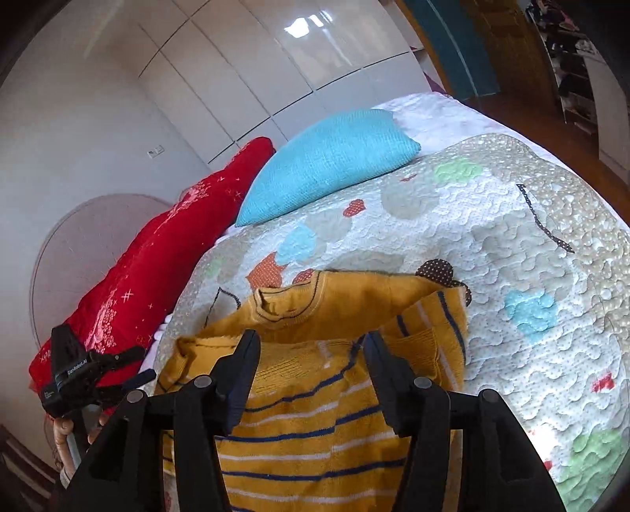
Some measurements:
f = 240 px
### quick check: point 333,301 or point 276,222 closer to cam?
point 333,301

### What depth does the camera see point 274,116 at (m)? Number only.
1.68

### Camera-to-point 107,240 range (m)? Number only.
1.11

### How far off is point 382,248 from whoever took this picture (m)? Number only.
0.31

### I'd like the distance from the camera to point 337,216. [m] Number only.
0.42

